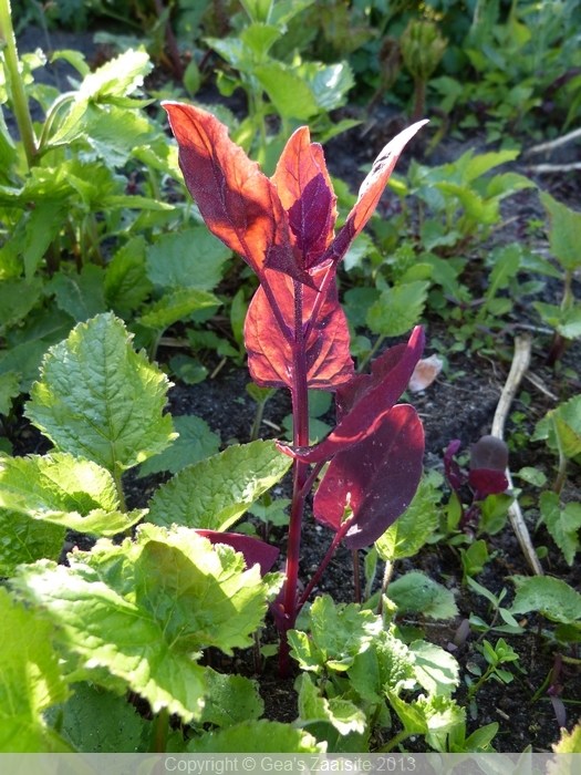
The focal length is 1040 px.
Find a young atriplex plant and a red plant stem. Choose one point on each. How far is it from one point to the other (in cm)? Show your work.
Young atriplex plant: pixel (309, 332), depth ~ 40.8 cm
Red plant stem: pixel (296, 477), depth ~ 42.6 cm
Difference in the image plane ~ 5.9 cm
Depth difference = 42.6 - 40.8 = 1.8 cm
Distance = sqrt(difference in the image plane**2 + depth difference**2) = sqrt(5.9**2 + 1.8**2) = 6.2 cm
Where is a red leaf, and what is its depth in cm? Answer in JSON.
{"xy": [232, 190], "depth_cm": 36.5}
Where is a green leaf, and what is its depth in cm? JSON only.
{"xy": [149, 611], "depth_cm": 37.6}
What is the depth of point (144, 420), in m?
0.449
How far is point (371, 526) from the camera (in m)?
0.419
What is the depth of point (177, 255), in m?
0.622
